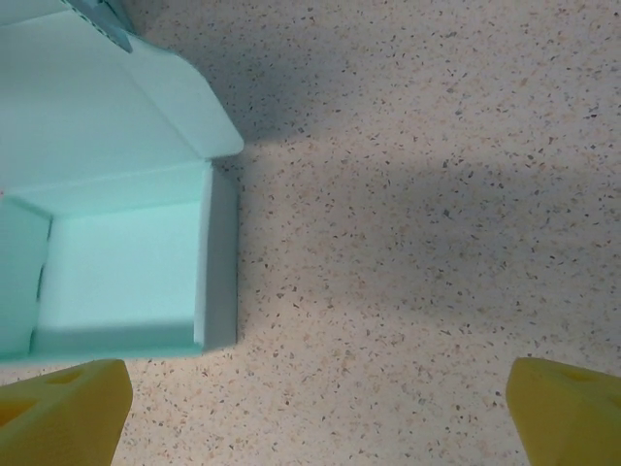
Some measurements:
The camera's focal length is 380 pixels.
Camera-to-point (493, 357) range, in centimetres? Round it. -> 20
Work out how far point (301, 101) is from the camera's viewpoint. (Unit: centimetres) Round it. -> 27
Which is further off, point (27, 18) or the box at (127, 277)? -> box at (127, 277)
